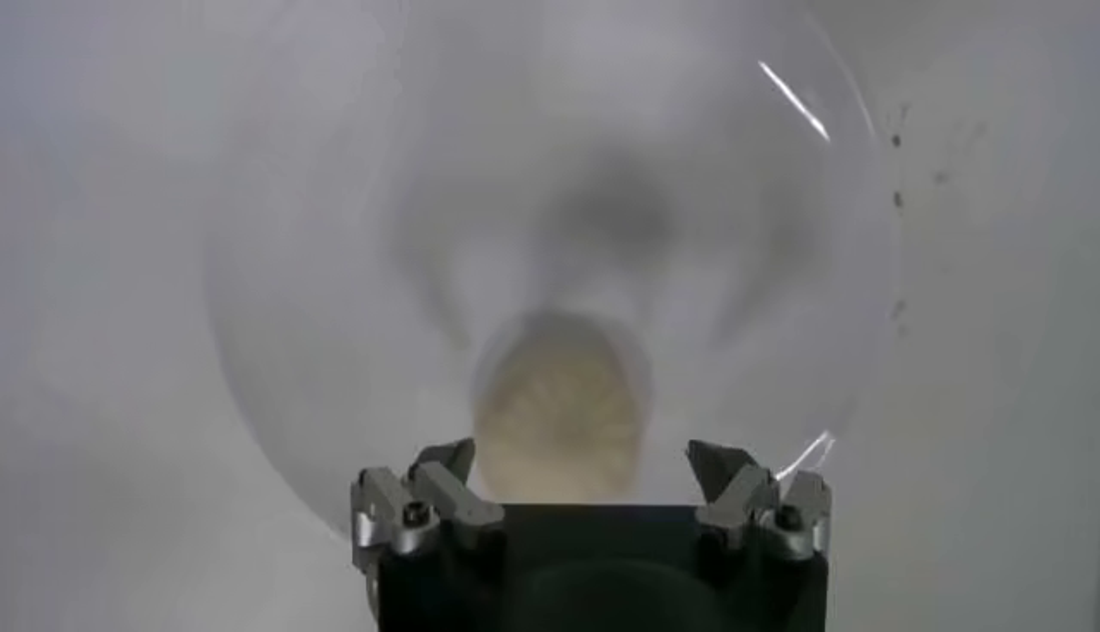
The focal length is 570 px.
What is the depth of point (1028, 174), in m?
0.29
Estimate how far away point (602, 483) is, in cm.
27.6
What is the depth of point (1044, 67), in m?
0.29
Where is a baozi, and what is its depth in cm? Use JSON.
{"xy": [559, 413], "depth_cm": 27.1}
